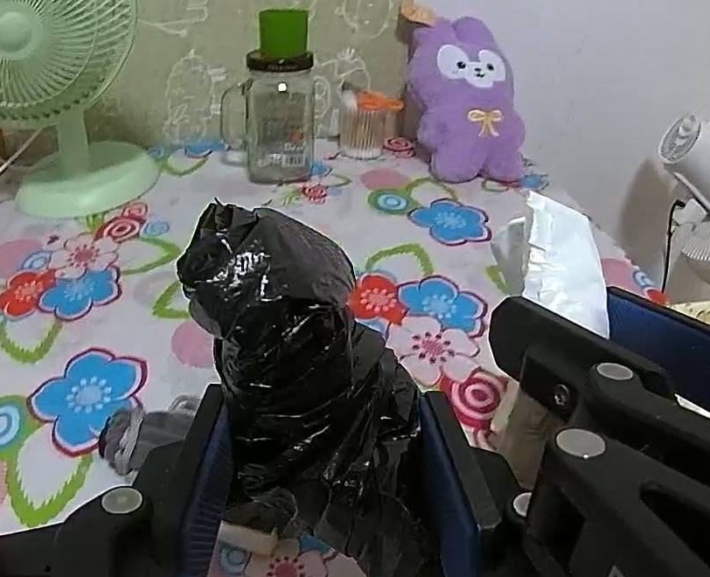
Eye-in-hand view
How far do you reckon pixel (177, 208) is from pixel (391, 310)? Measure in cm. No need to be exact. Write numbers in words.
Twenty-five centimetres
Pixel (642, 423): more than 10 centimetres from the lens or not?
No
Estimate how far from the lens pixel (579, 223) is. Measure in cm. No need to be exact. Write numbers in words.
Fourteen centimetres
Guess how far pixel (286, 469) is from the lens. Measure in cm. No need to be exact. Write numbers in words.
Ten centimetres
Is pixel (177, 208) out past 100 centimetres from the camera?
No
